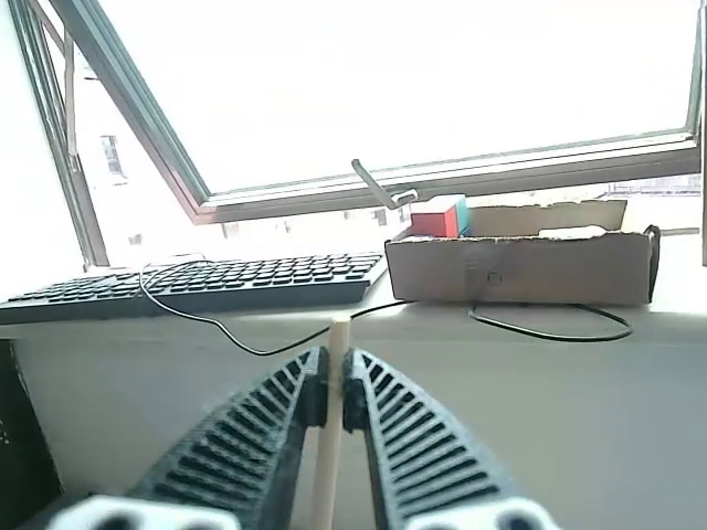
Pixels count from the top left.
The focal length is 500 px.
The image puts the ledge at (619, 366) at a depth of 365 millimetres.
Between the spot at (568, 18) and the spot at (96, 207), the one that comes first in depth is the spot at (568, 18).
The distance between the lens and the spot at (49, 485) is 674 millimetres.
